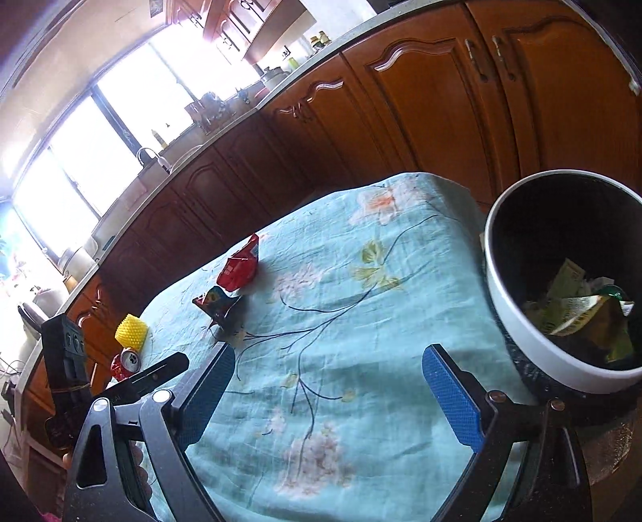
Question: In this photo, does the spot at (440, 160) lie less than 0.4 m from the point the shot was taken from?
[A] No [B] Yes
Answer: [A]

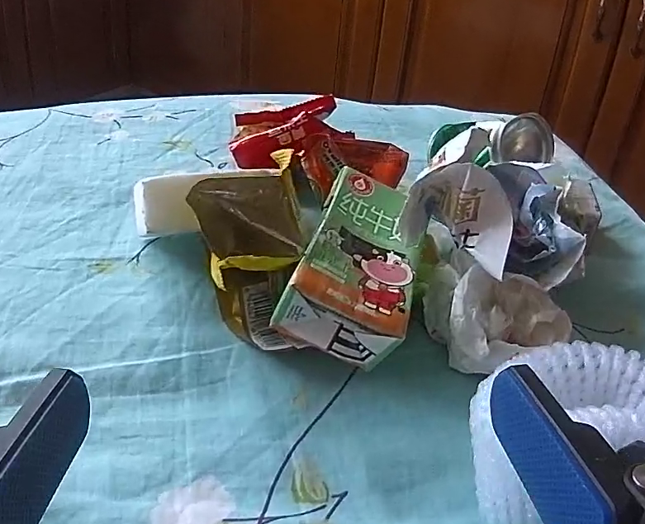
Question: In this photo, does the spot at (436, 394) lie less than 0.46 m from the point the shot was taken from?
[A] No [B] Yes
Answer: [B]

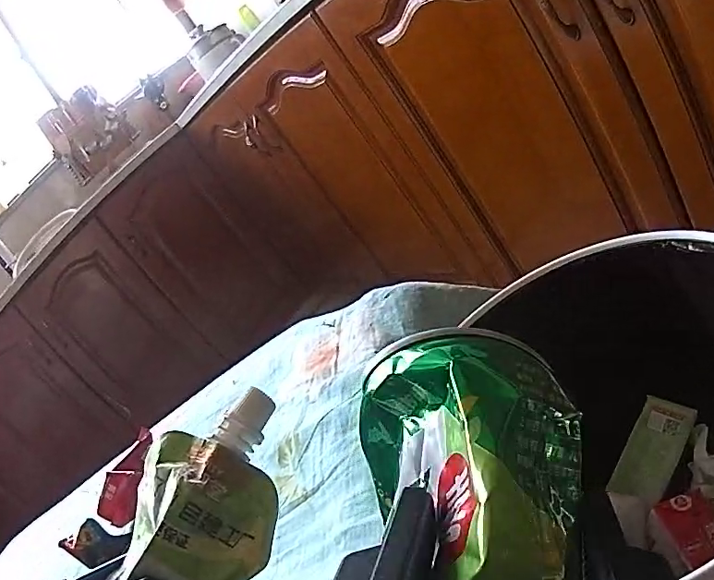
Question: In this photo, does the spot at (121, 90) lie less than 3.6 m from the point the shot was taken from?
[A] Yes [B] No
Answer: [A]

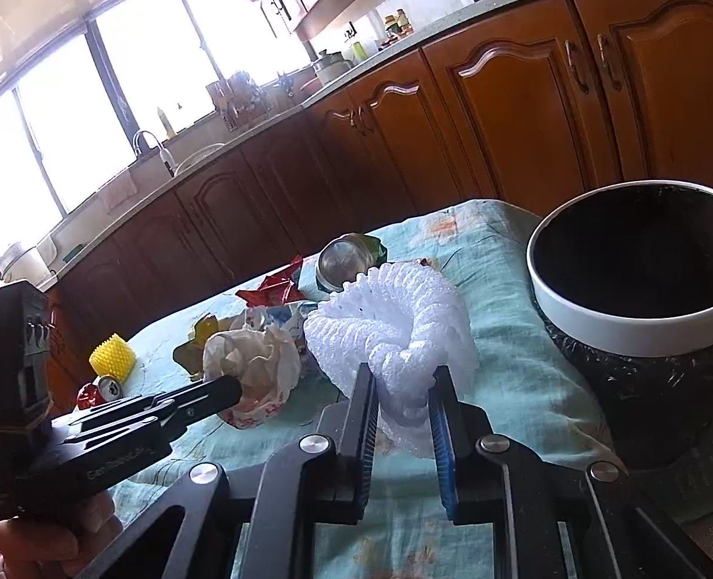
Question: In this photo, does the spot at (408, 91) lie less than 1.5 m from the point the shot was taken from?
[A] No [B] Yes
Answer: [B]

